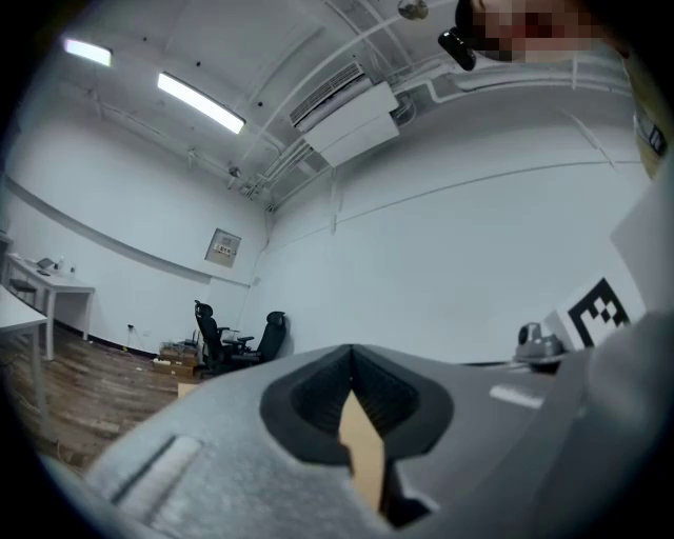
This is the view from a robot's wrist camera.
<question>I'd like the distance from the camera to point (x=250, y=247).</question>
<answer>2.57 m.</answer>
<question>Please compare point (x=357, y=172) and point (x=367, y=251) and say which is nearer to the camera.</question>
<answer>Point (x=367, y=251).</answer>
<question>in the picture how much farther away point (x=352, y=150) is than point (x=371, y=130)</question>
<answer>0.24 m.</answer>
